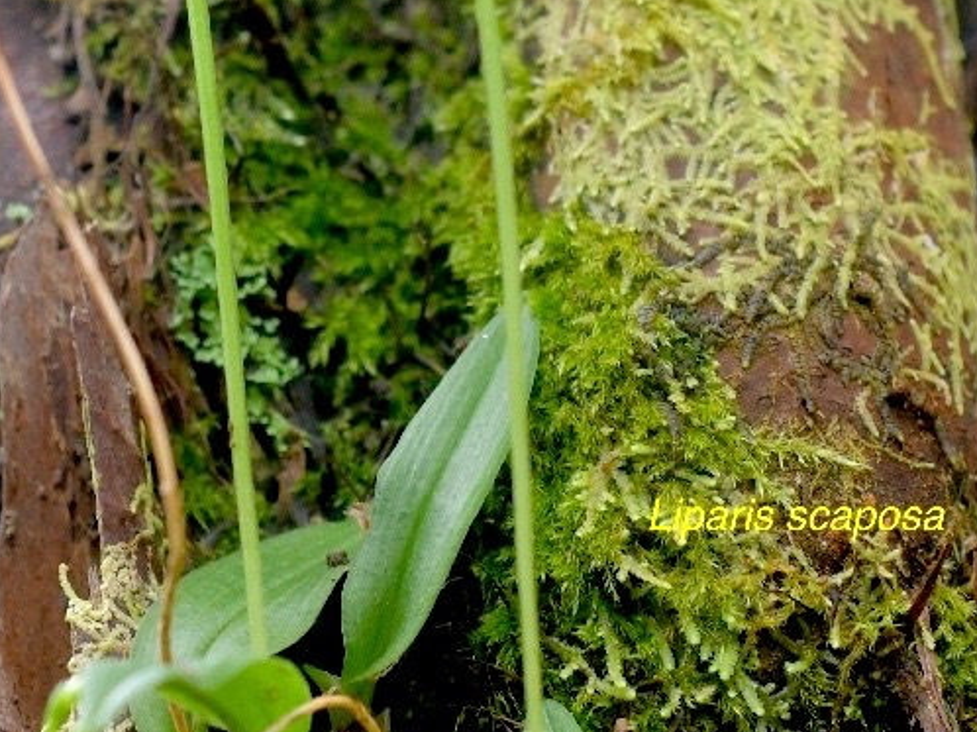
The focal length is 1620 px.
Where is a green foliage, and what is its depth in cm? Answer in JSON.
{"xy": [428, 503], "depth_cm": 22.2}
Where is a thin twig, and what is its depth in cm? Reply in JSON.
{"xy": [87, 273], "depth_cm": 19.1}
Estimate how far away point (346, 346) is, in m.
0.269
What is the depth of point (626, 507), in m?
0.229
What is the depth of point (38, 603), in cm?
22.9
